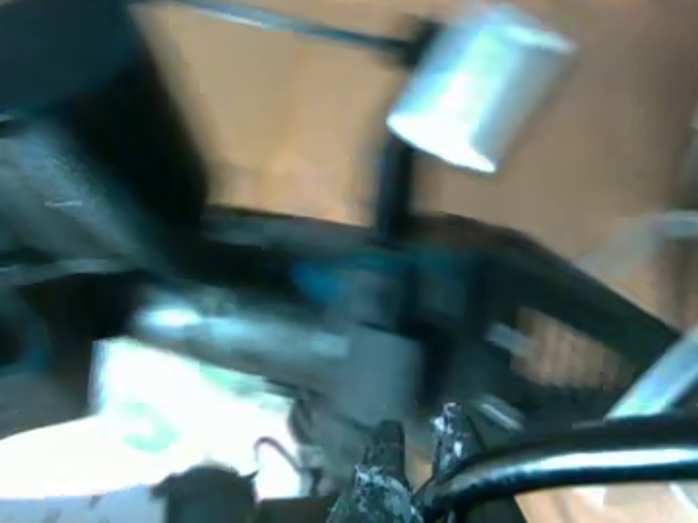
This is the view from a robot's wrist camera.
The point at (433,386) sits 17 centimeters from the camera.
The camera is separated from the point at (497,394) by 17 centimeters.
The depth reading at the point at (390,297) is 16 centimeters.
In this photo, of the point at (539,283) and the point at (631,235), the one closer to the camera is the point at (539,283).
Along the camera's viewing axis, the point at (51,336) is 20 centimeters out.
